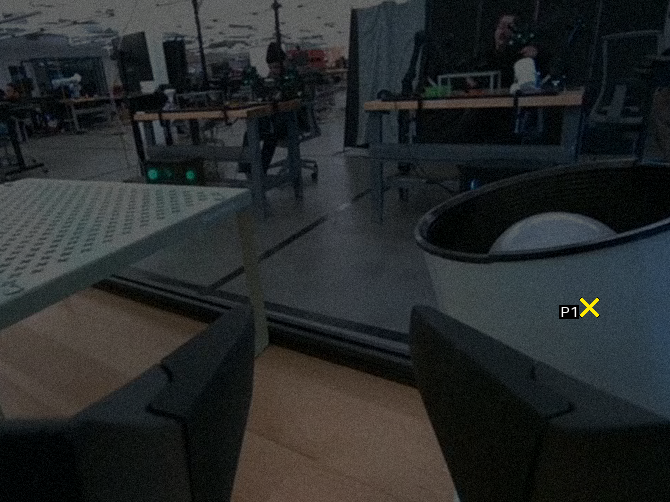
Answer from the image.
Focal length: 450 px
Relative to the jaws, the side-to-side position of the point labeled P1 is 8.3 centimetres right.
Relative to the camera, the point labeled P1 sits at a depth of 14.3 centimetres.
